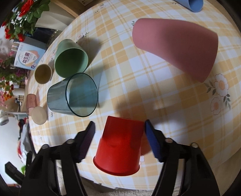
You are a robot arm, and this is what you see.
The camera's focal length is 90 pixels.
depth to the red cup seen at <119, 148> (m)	0.08
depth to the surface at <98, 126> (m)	0.16
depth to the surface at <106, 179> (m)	0.15
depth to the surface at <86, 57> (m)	0.17
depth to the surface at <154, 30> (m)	0.08
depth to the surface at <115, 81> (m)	0.16
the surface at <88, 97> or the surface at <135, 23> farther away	surface at <88, 97>
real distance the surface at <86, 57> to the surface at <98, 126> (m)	0.14
